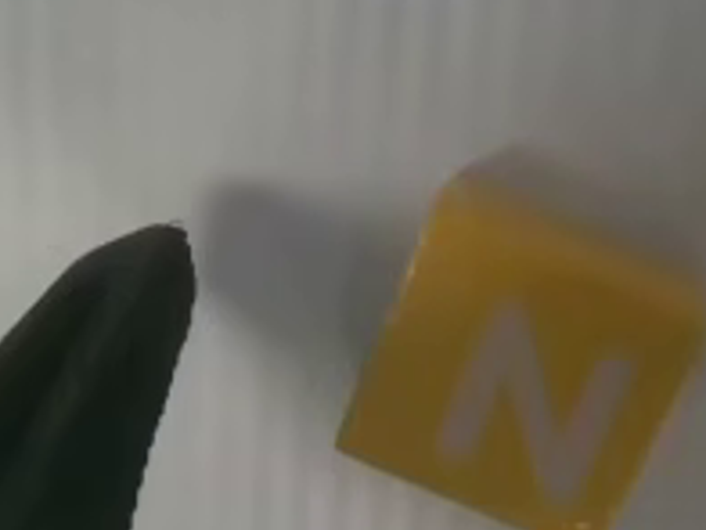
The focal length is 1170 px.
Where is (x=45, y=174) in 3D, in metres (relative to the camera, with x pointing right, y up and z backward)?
(-0.034, 0.010, -0.138)

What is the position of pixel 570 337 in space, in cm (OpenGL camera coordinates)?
(2.1, -0.7, -11.3)

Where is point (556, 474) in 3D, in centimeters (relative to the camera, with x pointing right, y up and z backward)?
(2.1, -2.1, -11.6)

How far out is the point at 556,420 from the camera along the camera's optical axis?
115mm

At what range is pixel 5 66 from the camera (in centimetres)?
13.6

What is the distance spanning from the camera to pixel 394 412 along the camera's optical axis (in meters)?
0.119

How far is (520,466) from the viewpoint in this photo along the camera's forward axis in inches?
4.60

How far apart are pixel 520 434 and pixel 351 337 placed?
0.026 meters

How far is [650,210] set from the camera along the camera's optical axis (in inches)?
4.82

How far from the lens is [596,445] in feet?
0.375

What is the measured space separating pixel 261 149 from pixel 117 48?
0.061 feet

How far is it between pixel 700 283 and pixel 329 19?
48 millimetres

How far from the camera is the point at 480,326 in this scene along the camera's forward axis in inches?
4.50

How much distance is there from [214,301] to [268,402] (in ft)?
0.043

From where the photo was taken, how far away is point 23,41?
13.5 centimetres

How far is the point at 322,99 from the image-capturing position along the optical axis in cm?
12.8
